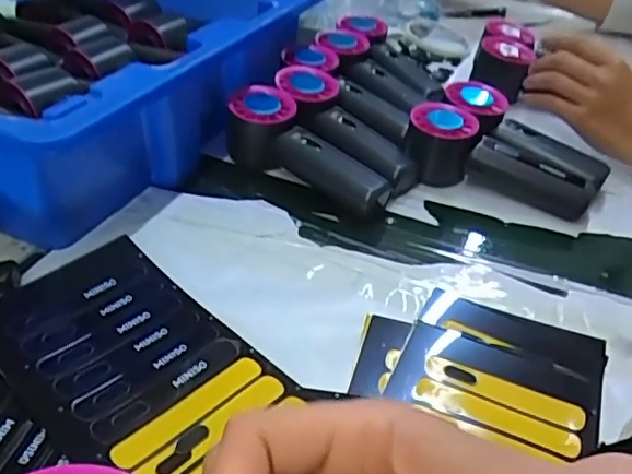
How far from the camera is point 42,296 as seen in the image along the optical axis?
0.401 metres

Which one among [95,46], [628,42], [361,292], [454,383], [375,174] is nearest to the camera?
[454,383]

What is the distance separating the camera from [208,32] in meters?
0.487

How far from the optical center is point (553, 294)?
43.9 cm

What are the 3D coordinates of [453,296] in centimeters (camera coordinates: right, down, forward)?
(9.4, 4.1, 42.7)

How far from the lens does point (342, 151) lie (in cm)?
49.9

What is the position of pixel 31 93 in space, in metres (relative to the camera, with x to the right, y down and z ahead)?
(-0.242, -0.122, 0.528)

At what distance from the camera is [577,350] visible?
390mm

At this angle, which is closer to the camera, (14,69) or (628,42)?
(14,69)

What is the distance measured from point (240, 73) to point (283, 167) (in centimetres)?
9.8

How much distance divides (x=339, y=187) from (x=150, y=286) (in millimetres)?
169

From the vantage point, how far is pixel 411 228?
48.7 cm

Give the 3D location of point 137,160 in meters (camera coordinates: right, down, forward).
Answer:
(-0.136, -0.059, 0.473)

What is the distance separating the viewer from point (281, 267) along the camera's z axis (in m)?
0.446

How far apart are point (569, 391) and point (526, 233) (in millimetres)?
171

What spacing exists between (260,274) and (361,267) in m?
0.073

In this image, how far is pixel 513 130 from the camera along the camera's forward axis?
1.786 feet

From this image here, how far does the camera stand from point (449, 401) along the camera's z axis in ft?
1.178

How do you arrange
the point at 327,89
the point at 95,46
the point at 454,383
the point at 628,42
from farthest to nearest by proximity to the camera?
1. the point at 628,42
2. the point at 95,46
3. the point at 327,89
4. the point at 454,383

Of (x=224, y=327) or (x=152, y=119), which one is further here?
(x=152, y=119)

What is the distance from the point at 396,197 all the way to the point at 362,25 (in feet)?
0.807

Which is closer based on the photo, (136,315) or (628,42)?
(136,315)

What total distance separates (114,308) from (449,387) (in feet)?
0.701
